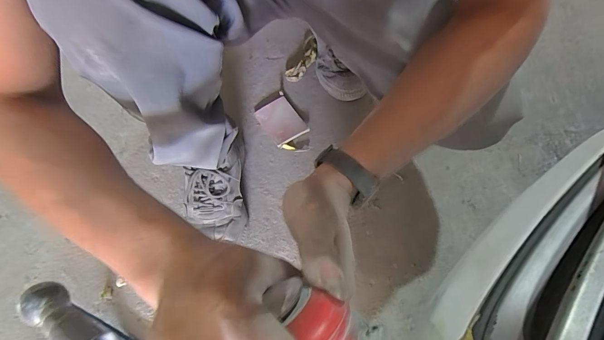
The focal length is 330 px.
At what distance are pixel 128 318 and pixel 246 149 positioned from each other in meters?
0.347

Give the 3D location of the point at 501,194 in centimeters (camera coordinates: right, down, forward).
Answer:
(34.5, 4.3, 57.5)

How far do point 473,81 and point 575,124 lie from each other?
0.494m

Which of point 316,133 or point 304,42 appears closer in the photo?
point 316,133

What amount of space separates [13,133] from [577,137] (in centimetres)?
79.8

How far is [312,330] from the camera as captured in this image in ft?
0.512

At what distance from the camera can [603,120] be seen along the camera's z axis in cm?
60.9

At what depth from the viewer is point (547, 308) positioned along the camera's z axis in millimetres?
191

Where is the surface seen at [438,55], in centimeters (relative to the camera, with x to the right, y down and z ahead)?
(12.1, -10.1, 29.4)

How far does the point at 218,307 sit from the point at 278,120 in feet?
1.736

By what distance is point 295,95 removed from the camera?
0.689 m

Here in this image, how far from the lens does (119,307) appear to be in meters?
0.544

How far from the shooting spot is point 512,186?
0.583 metres

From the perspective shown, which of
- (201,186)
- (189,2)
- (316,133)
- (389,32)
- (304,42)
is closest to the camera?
(189,2)

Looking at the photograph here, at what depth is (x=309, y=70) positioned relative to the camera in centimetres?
70.1

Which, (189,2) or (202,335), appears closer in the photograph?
(202,335)

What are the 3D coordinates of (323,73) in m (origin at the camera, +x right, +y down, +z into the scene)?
(0.044, -0.198, 0.678)

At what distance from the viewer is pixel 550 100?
0.639 meters

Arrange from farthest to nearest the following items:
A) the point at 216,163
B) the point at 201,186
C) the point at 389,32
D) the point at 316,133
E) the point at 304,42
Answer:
the point at 304,42, the point at 316,133, the point at 201,186, the point at 216,163, the point at 389,32

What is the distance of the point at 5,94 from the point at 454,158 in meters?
0.619

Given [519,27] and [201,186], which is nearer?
[519,27]

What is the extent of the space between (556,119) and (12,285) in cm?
102.2

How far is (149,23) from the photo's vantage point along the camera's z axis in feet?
0.812
